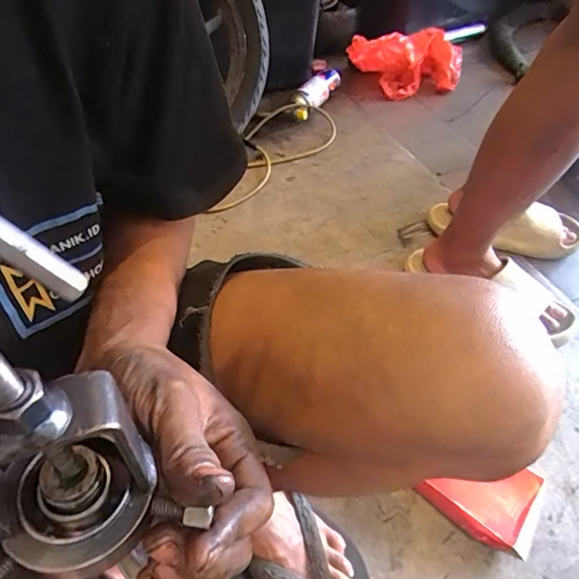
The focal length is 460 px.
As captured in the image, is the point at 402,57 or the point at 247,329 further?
the point at 402,57

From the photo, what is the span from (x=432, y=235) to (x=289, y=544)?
2.076 ft

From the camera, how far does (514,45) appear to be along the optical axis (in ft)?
5.10

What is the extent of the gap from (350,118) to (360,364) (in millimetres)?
1148

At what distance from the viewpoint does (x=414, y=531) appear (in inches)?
22.88

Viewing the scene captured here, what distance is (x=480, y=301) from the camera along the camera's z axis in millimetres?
225

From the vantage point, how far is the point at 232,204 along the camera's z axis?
101.0cm

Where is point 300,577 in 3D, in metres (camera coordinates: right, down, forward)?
(0.012, 0.309, 0.497)

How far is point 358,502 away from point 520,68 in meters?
1.48

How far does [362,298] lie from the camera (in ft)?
0.83

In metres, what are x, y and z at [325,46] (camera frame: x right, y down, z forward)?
(0.122, -0.823, 1.567)

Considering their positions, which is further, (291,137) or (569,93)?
(291,137)

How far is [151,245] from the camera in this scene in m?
0.34

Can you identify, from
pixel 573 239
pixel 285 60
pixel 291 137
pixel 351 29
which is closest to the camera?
pixel 573 239

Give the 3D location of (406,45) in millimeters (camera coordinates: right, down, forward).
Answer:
(344, -716, 1356)

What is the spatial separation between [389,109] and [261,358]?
1214 millimetres

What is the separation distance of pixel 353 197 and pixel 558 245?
405mm

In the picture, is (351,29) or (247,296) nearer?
(247,296)

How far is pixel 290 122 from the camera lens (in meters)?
1.19

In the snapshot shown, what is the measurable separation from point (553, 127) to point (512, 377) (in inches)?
18.98

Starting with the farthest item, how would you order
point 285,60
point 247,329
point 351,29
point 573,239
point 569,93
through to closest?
point 351,29 → point 285,60 → point 573,239 → point 569,93 → point 247,329

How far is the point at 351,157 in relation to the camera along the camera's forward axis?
1.14 m

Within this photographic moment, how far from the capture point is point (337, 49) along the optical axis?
1.55m
